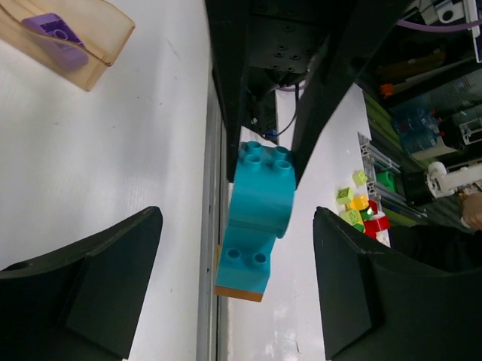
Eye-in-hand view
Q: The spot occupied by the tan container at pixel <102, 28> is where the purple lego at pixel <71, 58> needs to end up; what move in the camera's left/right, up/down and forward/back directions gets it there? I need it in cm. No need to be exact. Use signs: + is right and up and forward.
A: 2, 5, 4
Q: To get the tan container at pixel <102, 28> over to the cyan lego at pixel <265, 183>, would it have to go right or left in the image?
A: right
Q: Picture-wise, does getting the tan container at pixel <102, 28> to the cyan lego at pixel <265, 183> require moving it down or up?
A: down
